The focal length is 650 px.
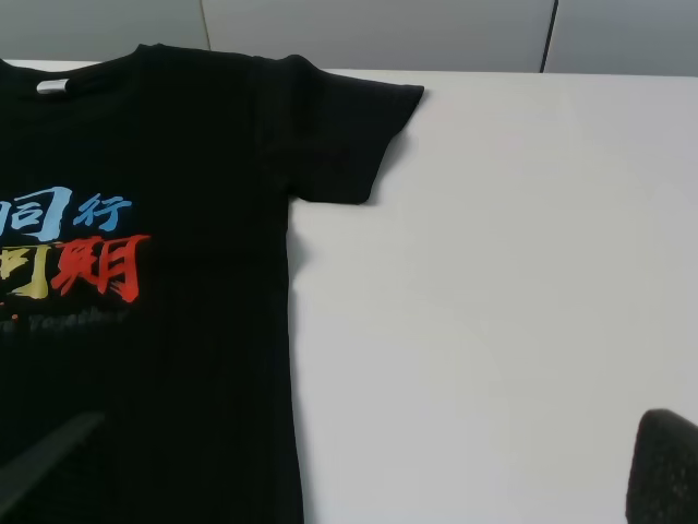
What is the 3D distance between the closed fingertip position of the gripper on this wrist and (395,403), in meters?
0.301

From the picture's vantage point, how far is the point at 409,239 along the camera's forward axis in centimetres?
50.8

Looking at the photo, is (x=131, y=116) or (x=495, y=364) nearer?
(x=495, y=364)

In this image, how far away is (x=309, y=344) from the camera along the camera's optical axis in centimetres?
44.6

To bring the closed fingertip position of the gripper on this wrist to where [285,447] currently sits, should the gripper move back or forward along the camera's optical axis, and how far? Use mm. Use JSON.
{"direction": "forward", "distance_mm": 275}

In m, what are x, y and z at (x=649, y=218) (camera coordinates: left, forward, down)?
(-0.235, 0.516, -0.037)

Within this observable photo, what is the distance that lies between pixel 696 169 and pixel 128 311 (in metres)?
0.466

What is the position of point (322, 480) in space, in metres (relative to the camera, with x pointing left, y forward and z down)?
(0.014, 0.383, 0.124)

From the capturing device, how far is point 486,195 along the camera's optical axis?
0.538 meters

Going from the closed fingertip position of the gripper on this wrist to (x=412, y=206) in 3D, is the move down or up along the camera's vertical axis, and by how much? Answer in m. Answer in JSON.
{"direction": "up", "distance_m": 0.079}

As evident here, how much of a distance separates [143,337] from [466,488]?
9.17 inches

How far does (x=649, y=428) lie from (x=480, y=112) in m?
0.534

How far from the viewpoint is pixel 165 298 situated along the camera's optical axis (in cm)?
47.3

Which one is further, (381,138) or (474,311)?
(381,138)

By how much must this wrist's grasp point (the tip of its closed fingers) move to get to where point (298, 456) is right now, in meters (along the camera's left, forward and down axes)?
(0.034, 0.273, 0.083)

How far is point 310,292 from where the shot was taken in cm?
47.6

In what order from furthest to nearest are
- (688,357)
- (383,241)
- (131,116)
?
1. (131,116)
2. (383,241)
3. (688,357)

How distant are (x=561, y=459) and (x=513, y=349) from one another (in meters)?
0.078

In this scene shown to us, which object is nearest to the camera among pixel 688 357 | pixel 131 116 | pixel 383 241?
pixel 688 357

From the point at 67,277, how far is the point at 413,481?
0.946 feet

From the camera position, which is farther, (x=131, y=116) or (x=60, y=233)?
(x=131, y=116)

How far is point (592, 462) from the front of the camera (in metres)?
0.387

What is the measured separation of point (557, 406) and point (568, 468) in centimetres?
4.1

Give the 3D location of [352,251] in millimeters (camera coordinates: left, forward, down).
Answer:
(-4, 501, -12)

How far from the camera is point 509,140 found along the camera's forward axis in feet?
1.918

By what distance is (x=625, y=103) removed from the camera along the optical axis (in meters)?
0.616

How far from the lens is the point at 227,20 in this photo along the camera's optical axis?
2.435ft
